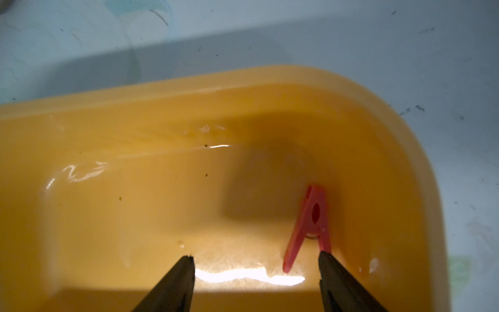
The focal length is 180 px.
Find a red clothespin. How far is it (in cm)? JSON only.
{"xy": [310, 223], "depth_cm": 11.3}
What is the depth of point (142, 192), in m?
0.131
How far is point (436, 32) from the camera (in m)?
0.113
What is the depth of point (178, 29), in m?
0.133
